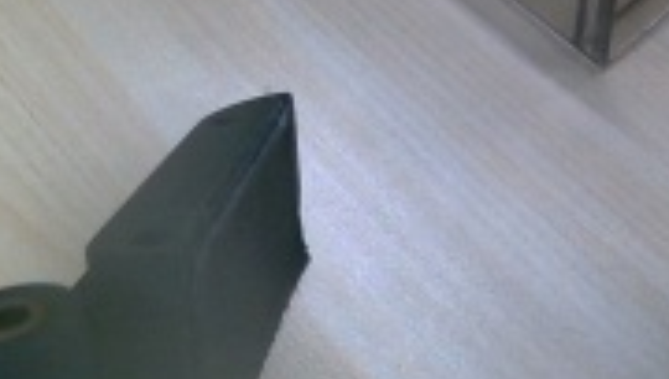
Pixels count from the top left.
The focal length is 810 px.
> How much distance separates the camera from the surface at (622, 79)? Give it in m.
0.144 m
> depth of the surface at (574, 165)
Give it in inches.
5.4 in
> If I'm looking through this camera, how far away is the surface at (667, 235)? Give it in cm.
12.9 cm
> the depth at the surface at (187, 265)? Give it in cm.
7.0 cm
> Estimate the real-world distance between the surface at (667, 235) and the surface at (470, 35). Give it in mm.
54 mm
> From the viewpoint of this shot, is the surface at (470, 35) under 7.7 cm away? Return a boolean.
False
